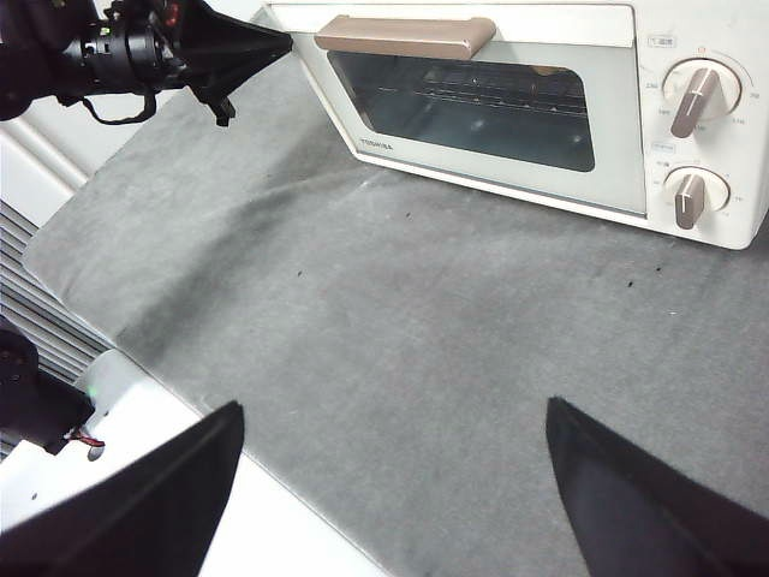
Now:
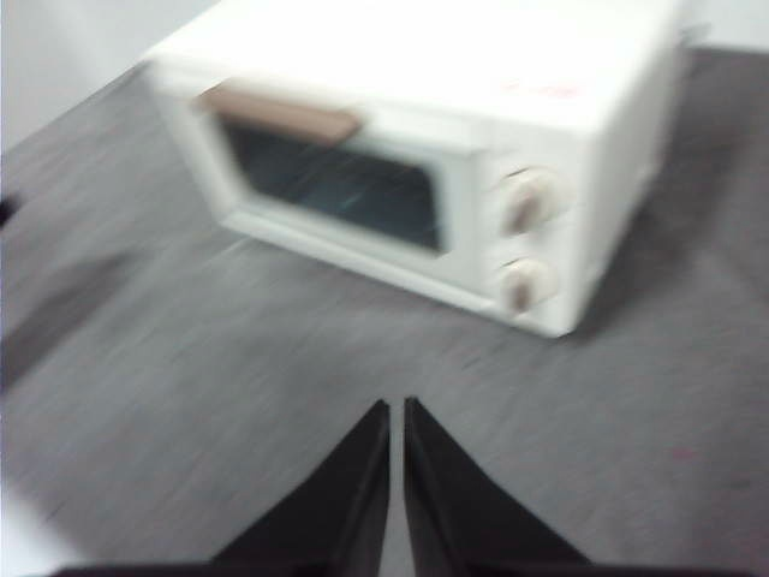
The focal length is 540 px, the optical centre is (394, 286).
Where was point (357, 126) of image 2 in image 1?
[491, 31]
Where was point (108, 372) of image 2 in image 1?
[269, 309]
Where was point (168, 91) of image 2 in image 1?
[293, 29]
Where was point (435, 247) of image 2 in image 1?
[582, 160]
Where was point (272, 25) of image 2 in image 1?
out of view
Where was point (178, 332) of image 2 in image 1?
[325, 269]
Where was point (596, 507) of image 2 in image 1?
out of view
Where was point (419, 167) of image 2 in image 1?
[563, 68]
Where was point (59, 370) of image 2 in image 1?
[228, 310]
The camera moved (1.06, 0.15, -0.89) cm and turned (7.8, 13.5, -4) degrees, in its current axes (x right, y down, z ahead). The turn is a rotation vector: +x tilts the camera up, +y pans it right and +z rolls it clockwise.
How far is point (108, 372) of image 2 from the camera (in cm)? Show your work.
Match in image 1: (269, 309)
Lens distortion: small
Without the rotation = (269, 309) rotated by (-7.8, -13.5, 4) degrees = (117, 375)
Disparity in x = 117 - 108 = 9 px, too small to triangulate
Estimated depth: about 48.4 cm
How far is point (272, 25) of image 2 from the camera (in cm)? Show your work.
Match in image 1: out of view, so can't triangulate
Estimated depth: about 41.3 cm
